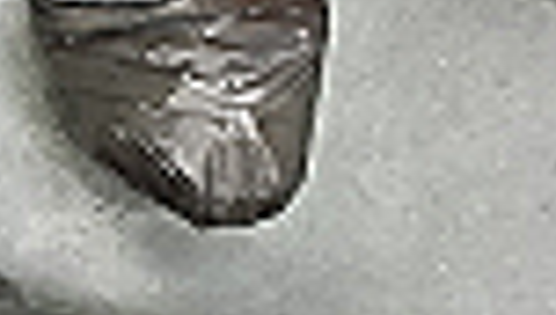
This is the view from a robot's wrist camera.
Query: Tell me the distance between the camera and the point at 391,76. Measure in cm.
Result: I'd estimate 108.0 cm.
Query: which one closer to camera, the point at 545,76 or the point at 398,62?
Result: The closer one is the point at 398,62.
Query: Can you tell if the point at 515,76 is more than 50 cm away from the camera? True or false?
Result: True
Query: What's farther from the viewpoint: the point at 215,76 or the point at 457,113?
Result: The point at 457,113 is the more distant one.
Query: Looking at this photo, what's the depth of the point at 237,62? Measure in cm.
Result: Its depth is about 65.0 cm.
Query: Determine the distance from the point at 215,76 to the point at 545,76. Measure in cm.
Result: About 83.0 cm.
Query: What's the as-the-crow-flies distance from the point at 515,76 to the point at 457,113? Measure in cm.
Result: Approximately 15.3 cm.
